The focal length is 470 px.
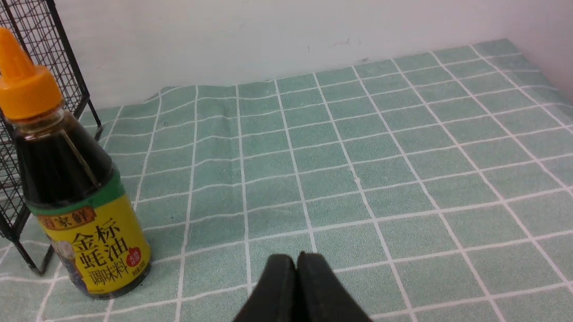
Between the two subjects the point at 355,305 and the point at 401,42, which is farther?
the point at 401,42

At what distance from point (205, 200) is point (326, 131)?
0.472 feet

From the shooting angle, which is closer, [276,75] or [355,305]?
[355,305]

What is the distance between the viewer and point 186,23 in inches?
20.86

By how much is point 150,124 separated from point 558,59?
0.510m

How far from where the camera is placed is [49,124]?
0.260 m

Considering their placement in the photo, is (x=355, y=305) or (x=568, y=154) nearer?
(x=355, y=305)

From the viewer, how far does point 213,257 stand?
1.161 feet

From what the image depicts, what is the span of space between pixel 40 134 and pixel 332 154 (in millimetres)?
256

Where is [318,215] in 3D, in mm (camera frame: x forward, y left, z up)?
(377, -26, -43)

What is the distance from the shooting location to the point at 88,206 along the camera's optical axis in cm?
28.0

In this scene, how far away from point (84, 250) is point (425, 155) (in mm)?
287

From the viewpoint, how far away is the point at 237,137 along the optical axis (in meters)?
0.488

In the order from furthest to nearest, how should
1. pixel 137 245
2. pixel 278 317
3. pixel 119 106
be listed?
pixel 119 106 → pixel 137 245 → pixel 278 317

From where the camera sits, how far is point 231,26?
21.22 inches

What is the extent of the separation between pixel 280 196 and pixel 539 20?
0.404 metres

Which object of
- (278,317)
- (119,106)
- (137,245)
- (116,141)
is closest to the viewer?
(278,317)

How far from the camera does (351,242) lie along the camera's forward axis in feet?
1.144

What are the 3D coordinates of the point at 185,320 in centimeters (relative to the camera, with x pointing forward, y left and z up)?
(31.0, 6.7, -10.5)

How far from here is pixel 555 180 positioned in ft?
1.226

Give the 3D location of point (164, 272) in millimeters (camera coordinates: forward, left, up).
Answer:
(348, 90, -83)

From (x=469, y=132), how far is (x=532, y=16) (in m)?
0.231

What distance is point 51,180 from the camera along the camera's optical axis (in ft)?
0.874
